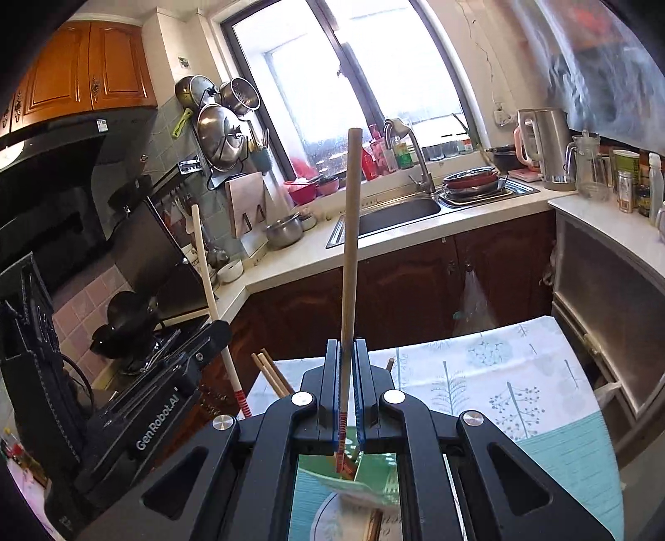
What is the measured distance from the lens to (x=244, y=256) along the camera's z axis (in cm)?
103.2

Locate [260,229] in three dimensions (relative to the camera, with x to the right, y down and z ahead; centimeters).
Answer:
(-38.9, -26.3, 116.0)

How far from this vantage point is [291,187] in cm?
124.4

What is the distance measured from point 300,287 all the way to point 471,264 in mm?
578

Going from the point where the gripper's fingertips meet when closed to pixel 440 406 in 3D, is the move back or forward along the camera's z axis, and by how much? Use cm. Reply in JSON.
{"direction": "forward", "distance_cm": 22.6}

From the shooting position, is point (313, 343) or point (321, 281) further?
point (313, 343)

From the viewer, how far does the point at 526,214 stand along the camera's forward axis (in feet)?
2.091

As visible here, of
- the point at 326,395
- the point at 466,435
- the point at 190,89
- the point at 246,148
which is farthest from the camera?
the point at 246,148

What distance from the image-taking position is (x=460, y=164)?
3.572ft

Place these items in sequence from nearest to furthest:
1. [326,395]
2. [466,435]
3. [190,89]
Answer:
[466,435] < [326,395] < [190,89]

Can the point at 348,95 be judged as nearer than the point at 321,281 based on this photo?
No

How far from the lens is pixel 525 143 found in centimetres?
65.3

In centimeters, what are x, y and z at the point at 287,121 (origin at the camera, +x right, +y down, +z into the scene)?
(-31.4, -94.1, 123.8)

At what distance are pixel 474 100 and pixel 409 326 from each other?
115.8 centimetres

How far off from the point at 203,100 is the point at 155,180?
0.413 metres

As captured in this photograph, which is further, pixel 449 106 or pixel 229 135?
pixel 449 106

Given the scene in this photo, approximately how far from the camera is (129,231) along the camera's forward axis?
2.332 ft

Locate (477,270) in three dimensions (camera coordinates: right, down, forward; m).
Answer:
(0.450, -0.044, 0.756)

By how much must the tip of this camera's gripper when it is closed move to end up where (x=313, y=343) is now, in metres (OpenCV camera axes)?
(-0.111, 0.192, 0.838)

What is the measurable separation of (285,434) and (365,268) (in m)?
0.750

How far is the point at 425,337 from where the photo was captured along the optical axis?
35.41 inches

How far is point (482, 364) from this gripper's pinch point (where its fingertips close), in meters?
0.375

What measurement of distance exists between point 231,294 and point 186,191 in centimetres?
51.6

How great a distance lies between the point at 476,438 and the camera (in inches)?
2.08

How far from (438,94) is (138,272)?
1.685 m

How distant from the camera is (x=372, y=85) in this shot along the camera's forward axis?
41.29 inches

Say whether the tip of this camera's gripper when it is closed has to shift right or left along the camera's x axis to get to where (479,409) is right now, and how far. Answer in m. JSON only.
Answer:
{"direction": "right", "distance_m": 0.213}
